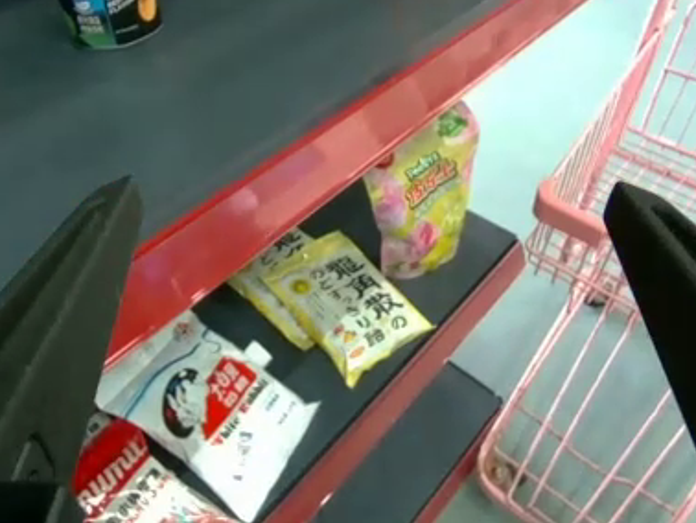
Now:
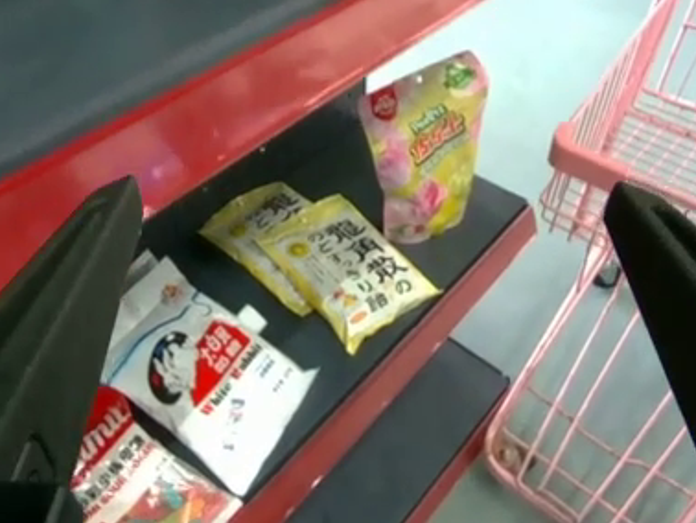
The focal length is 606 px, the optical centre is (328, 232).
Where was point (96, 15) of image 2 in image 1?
[130, 123]
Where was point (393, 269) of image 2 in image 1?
[389, 305]
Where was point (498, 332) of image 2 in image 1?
[492, 353]
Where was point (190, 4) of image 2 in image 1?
[211, 114]
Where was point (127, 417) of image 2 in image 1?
[144, 450]
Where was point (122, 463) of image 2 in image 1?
[140, 493]
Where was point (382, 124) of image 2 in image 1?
[379, 172]
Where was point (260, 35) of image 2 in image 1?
[273, 149]
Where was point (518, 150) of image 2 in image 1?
[512, 169]
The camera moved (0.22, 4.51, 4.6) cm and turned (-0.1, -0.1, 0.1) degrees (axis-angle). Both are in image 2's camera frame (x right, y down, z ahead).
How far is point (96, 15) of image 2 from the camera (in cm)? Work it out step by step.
Match in image 1: (130, 123)
Lens distortion: small
Without the rotation = (130, 123) rotated by (0.1, 0.1, -0.1) degrees = (131, 122)
Shift in y = 122 - 15 = 107 px
Pixels from centre = 122 - 232 = -110 px
Depth = (focal length * move down - pixels from centre * move ahead) / shift = (606 * 4.51 - (-110) * 4.6) / 107 = (2733.06 - (-506)) / 107 = 3239.06 / 107 = 30.3 cm
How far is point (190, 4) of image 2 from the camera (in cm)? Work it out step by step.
Match in image 1: (211, 114)
Lens distortion: small
Without the rotation = (211, 114) rotated by (0.1, 0.1, -0.1) degrees = (212, 113)
Shift in y = 113 - 4 = 109 px
Pixels from centre = 113 - 232 = -119 px
Depth = (focal length * move down - pixels from centre * move ahead) / shift = (606 * 4.51 - (-119) * 4.6) / 109 = (2733.06 - (-547.4)) / 109 = 3280.46 / 109 = 30.1 cm
